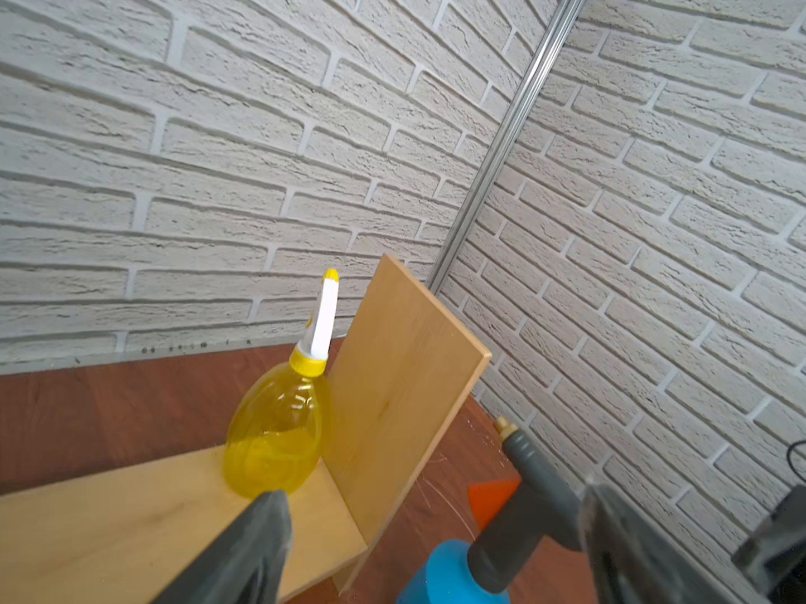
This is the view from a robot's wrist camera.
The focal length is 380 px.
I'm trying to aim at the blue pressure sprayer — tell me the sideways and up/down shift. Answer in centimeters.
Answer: right 7.2 cm, down 19.8 cm
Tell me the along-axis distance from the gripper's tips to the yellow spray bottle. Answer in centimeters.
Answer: 17.4 cm
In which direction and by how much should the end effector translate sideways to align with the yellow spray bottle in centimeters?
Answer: left 14.4 cm
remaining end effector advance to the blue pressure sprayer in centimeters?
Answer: 13.4 cm
